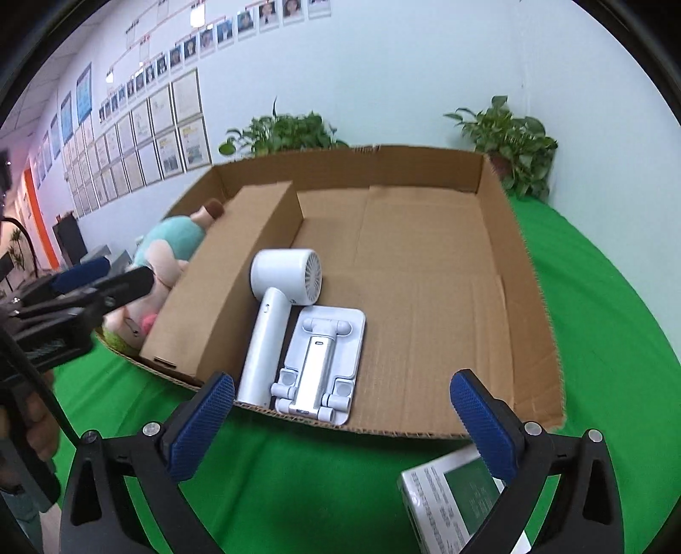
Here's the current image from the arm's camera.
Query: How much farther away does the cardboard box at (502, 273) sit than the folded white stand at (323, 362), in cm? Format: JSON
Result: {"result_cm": 4.2}
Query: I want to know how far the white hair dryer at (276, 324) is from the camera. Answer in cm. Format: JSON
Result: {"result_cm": 20.6}
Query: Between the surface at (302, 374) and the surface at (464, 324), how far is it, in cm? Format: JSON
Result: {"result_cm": 14.3}
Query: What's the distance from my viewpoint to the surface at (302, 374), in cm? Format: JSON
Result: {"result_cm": 18.4}
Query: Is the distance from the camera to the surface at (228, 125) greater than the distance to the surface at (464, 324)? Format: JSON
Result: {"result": true}
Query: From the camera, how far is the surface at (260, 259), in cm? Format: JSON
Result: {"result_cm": 22.3}
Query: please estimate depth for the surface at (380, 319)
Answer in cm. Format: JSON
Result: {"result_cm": 22.8}
